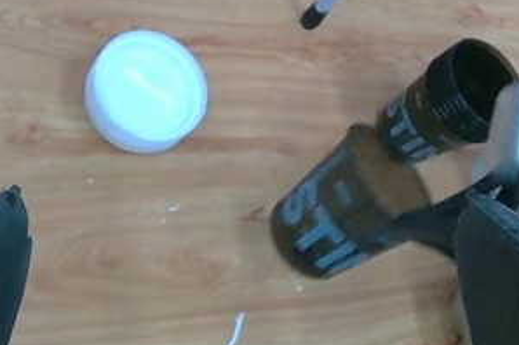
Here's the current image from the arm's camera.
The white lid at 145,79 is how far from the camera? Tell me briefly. The camera sees the white lid at 145,79 at a depth of 23.4 in.
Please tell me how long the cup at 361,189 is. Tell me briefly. The maximum extent of the cup at 361,189 is roughly 4.0 in.
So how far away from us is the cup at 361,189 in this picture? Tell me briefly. The cup at 361,189 lies at roughly 18.4 in from the camera.
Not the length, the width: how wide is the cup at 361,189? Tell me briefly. The span of the cup at 361,189 from edge to edge is 2.7 in.
